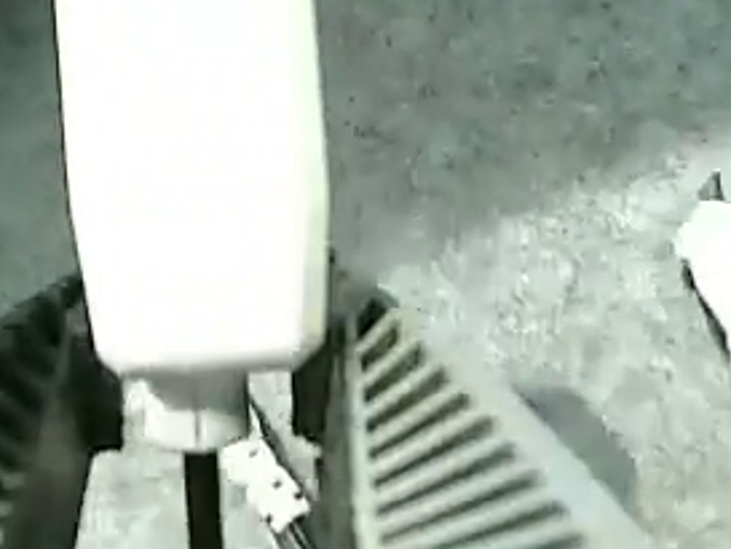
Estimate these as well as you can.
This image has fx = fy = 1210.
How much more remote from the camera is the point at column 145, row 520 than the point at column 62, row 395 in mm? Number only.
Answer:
141
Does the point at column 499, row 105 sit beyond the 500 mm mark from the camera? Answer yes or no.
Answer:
No
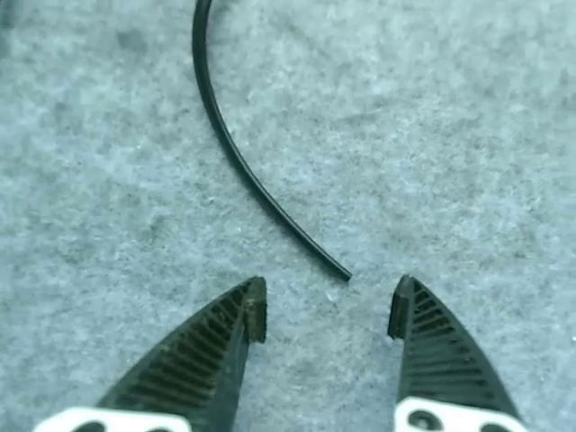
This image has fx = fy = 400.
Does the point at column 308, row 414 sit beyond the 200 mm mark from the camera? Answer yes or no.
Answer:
No
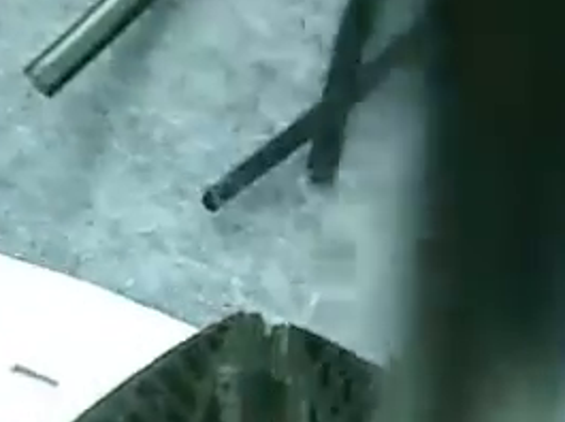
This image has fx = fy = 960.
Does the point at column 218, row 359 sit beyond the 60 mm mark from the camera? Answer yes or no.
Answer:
Yes
